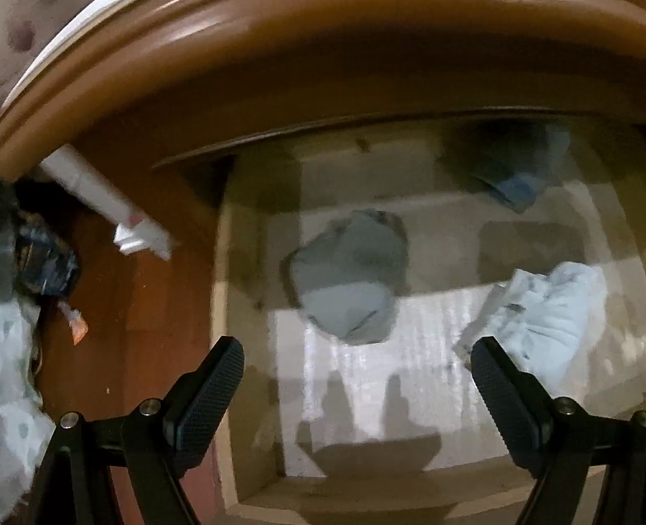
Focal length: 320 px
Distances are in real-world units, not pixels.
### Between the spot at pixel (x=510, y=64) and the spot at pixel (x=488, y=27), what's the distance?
40 millimeters.

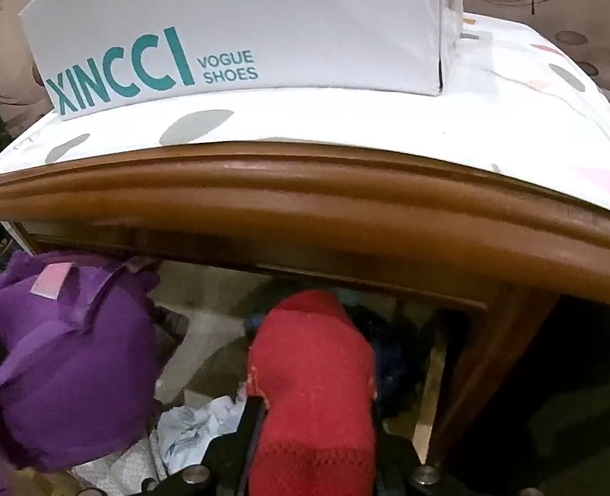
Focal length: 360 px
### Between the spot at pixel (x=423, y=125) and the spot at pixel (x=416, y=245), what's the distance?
42 millimeters.

